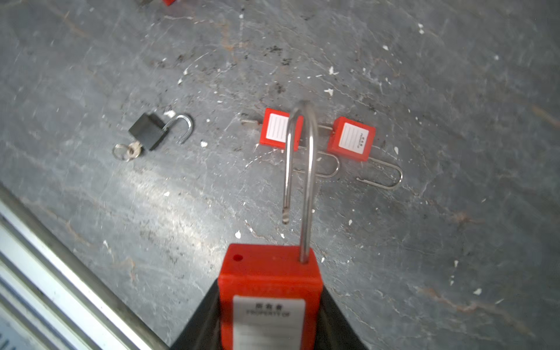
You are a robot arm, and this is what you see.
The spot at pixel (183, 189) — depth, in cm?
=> 24.0 cm
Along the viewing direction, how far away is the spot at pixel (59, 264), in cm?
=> 23.5 cm
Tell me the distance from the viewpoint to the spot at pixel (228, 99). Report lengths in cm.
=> 24.2 cm
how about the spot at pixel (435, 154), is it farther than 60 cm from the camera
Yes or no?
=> No
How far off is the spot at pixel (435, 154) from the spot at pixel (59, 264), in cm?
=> 48.6 cm
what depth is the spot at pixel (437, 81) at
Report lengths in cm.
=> 25.6 cm
